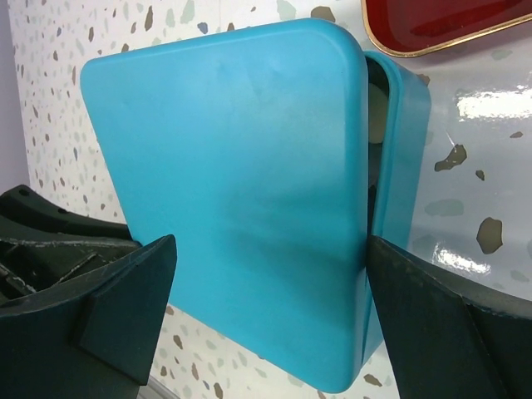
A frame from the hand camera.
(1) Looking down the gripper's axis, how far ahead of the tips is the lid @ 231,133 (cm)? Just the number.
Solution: 3.6
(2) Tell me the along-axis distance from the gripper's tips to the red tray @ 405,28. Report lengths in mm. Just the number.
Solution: 119
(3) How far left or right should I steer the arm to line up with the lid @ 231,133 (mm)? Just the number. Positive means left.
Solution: 17
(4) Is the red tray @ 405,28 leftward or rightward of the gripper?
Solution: right
